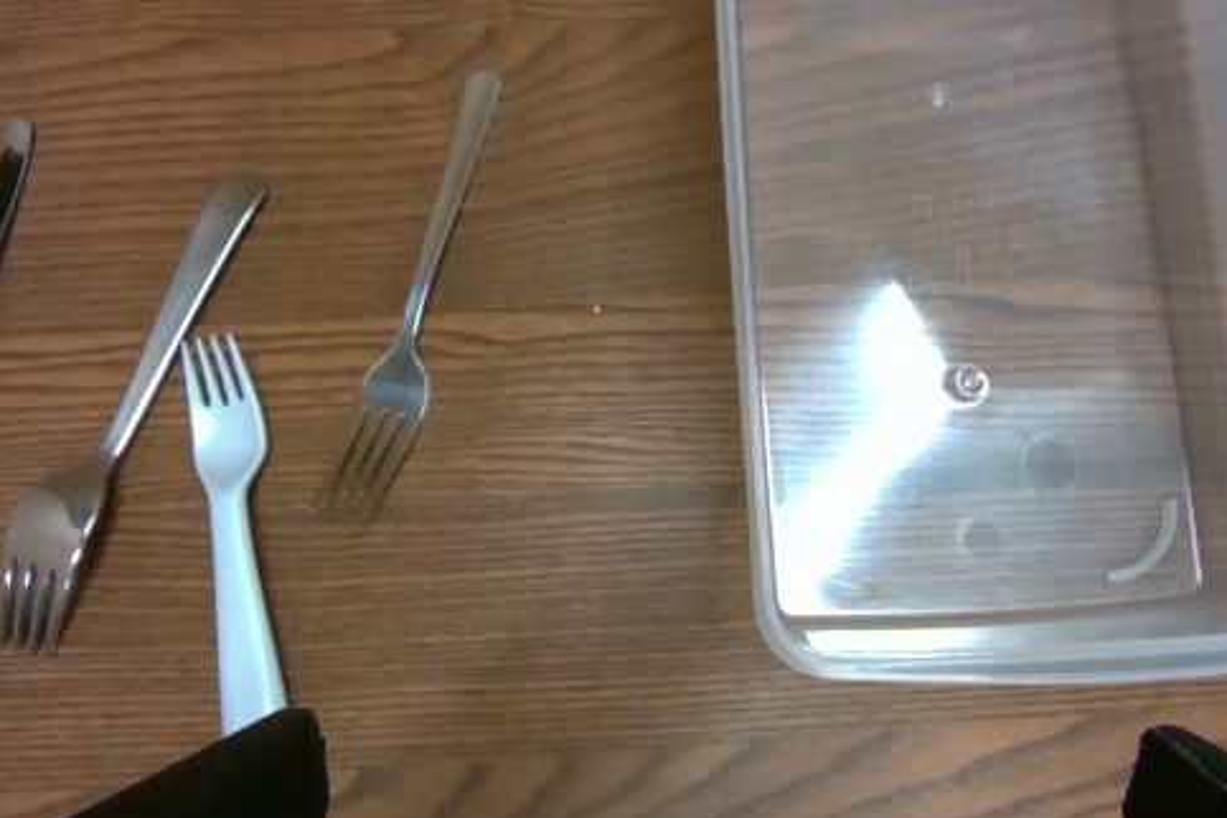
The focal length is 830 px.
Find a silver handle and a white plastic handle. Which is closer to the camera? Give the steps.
Silver handle: pixel (234, 201), depth ≈ 31.0 cm
White plastic handle: pixel (252, 674), depth ≈ 27.7 cm
Comparison: 27.7 < 31.0
Closer: white plastic handle
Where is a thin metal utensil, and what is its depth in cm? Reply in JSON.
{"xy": [392, 405], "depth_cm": 29.9}
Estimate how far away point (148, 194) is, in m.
0.31
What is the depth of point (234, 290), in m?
0.30
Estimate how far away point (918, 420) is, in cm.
30.7
